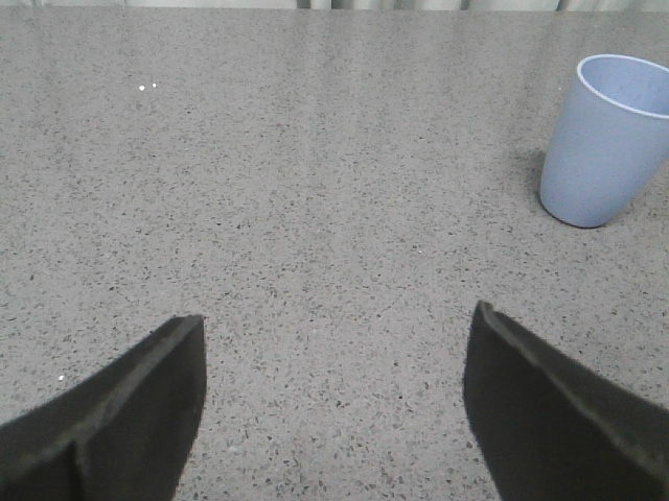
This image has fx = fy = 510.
1. distance the point at (143, 261) and the point at (353, 203)
In metres, please.
About 0.151 metres.
2. distance the point at (271, 472) and the point at (205, 308)
In metres, please.
About 0.102 metres.
3. distance the point at (49, 87) and the point at (95, 40)
In metres, please.
About 0.095 metres.
4. Does the point at (205, 308) sit beyond the 0.6 metres mark from the camera?
No.
5. Depth comparison between the point at (49, 87) and the point at (143, 261): which is farther?
The point at (49, 87).
6. What distance separates the point at (271, 472) from the camera (metres)?
About 0.241 metres.
7. Would the point at (95, 40) be farther from the viewpoint than the point at (353, 203)?
Yes.
